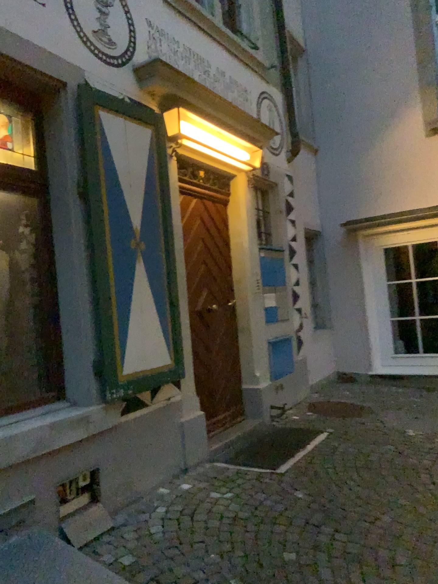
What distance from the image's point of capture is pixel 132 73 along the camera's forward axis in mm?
3355

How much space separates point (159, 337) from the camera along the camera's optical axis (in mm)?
3305

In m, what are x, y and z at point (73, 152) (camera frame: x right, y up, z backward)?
(-0.87, 0.79, -2.90)

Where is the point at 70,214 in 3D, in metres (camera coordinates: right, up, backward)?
(-0.89, 0.43, -2.93)

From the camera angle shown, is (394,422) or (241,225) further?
(241,225)

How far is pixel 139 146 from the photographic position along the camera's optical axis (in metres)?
3.26

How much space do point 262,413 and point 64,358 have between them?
2.38m

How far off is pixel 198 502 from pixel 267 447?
104cm

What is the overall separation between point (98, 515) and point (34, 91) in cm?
251

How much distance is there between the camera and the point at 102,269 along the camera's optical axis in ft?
9.61

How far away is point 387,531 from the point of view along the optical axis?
2.64 m

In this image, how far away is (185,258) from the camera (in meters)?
4.04

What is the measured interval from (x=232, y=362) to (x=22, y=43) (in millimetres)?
3146

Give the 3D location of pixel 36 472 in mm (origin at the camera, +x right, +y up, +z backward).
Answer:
(-918, -943, -2453)

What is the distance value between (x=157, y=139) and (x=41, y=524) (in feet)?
8.13

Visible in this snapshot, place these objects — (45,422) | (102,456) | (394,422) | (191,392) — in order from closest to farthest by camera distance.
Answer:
(45,422) < (102,456) < (191,392) < (394,422)

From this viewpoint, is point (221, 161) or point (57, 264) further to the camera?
point (221, 161)

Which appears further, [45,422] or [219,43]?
[219,43]

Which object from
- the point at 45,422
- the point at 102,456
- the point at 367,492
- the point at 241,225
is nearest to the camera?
the point at 45,422

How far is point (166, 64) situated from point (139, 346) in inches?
84.6

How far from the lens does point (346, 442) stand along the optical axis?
12.9ft

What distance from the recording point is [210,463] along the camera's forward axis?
3.63m

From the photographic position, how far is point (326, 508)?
9.44 feet
